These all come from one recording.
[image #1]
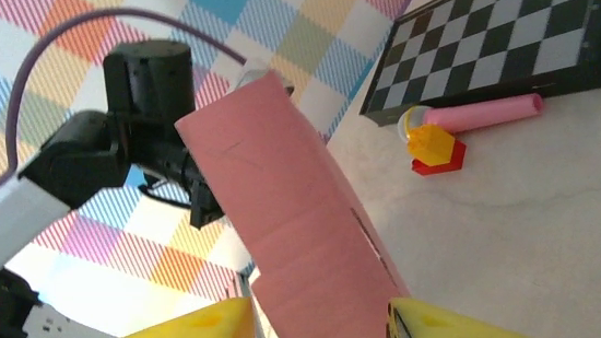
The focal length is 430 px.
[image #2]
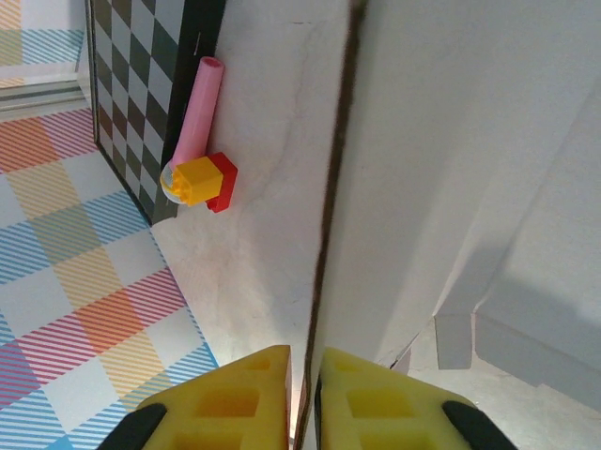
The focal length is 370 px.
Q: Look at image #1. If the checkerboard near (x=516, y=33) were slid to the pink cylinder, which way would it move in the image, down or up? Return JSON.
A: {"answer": "down"}
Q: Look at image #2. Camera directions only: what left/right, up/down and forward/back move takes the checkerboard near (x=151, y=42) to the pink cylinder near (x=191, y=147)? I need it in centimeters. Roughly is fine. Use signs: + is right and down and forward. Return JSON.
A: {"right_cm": 2, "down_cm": 9, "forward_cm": 5}
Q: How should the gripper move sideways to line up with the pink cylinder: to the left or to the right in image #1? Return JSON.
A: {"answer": "right"}
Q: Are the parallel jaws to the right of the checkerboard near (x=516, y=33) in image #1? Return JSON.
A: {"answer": false}
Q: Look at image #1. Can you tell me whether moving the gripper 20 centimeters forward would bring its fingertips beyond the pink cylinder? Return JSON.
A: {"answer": false}
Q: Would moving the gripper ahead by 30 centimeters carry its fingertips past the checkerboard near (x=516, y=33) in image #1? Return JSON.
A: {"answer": false}
